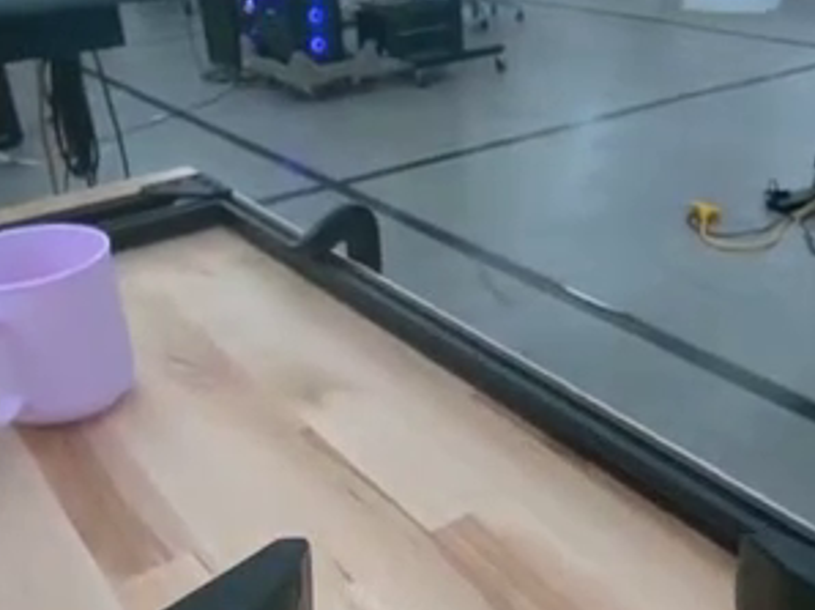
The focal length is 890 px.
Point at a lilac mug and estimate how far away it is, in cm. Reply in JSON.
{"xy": [34, 324], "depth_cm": 44.9}
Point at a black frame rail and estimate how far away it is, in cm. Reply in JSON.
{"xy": [458, 335], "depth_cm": 54.6}
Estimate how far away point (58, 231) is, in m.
0.503
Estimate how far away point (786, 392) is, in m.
2.110
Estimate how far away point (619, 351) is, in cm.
229.6
